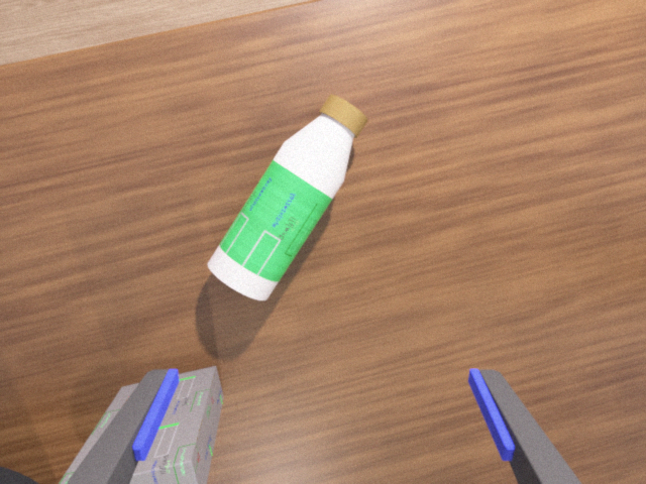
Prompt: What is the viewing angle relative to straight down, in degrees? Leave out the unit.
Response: 12

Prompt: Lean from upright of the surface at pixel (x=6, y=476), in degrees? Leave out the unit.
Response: 7

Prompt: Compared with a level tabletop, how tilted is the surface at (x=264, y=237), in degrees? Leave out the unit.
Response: 6

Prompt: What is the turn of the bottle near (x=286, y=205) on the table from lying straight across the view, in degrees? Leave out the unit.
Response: 57

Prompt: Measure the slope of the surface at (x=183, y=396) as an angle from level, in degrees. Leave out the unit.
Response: 90

